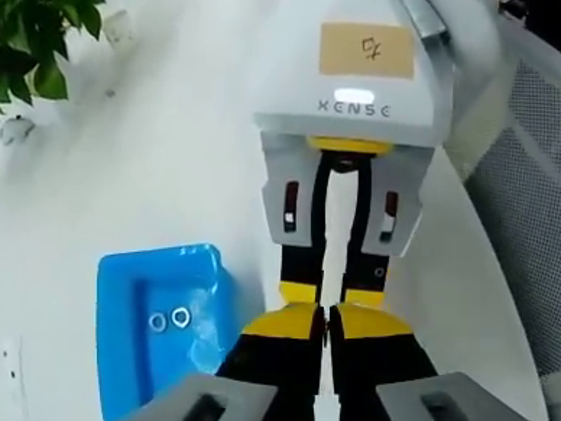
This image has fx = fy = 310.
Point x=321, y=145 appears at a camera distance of 9.3 cm.
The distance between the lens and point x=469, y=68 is 7.6 cm.
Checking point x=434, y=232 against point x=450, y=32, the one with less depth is point x=450, y=32.
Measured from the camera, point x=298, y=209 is 15.9 cm away.
